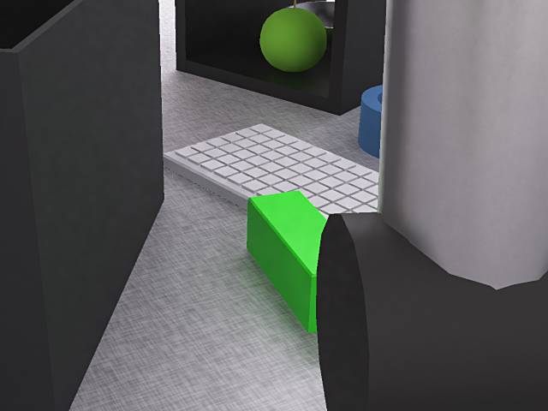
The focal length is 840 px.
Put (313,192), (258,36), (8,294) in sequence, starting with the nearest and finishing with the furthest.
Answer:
(8,294) < (313,192) < (258,36)

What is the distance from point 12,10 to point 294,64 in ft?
1.306

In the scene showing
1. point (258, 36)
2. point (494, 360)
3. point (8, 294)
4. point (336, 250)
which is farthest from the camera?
point (258, 36)

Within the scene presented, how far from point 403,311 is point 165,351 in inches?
12.30

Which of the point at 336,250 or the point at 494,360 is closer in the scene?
the point at 494,360

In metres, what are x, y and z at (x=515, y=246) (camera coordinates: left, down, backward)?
(-0.075, 0.013, -0.261)

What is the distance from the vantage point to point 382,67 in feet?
3.246

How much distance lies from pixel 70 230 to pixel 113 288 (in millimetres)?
116

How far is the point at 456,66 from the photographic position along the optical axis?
0.814ft

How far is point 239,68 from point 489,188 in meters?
0.800

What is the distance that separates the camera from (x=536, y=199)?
0.847 ft

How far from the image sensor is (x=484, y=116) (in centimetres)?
25.0

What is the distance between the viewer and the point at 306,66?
100.1cm

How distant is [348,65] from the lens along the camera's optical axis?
3.033 ft

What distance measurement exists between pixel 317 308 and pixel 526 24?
5.64 inches

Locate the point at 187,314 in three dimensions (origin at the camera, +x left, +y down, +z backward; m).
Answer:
(0.060, 0.076, -0.582)

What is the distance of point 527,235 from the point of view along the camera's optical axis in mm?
261

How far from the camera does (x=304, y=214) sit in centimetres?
62.2

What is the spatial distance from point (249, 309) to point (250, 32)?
0.634 meters

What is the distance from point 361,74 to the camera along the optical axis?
0.954 metres

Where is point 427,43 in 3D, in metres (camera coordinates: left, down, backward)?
(-0.046, -0.049, -0.252)

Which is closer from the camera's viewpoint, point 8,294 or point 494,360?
point 494,360

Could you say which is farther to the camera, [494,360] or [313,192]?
[313,192]
